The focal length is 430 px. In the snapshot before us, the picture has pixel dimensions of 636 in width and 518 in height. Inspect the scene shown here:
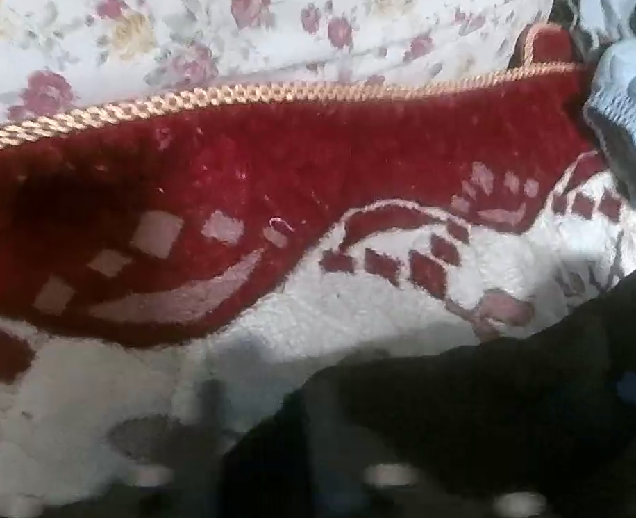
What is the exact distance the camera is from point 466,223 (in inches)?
11.50

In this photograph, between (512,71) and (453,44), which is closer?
(453,44)

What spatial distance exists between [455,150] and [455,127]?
2.6cm

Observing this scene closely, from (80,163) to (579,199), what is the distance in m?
0.407

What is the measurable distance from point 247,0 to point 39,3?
0.374 feet

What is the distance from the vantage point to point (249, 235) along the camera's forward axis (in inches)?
8.04

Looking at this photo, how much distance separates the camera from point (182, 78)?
0.206 m

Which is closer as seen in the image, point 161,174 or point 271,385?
point 271,385

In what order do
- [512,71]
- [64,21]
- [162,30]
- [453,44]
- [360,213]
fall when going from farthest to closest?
[512,71]
[453,44]
[360,213]
[162,30]
[64,21]

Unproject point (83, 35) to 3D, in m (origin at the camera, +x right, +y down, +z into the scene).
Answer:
(-0.107, -0.109, 0.159)

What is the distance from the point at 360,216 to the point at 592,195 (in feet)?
0.895

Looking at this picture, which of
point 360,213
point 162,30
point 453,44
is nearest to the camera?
point 162,30

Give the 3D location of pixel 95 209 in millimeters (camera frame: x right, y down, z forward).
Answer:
(-103, -24, 179)

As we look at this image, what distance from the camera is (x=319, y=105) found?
26.4 centimetres

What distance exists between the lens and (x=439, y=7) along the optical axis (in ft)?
1.022

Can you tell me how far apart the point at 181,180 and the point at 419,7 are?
24.5 centimetres

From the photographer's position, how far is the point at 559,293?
1.004 ft

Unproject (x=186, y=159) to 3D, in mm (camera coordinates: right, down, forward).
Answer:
(-66, -51, 205)

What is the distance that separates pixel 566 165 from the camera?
36.2 centimetres

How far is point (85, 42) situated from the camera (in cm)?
16.1

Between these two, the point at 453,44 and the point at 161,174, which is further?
the point at 453,44

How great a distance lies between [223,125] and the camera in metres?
0.220
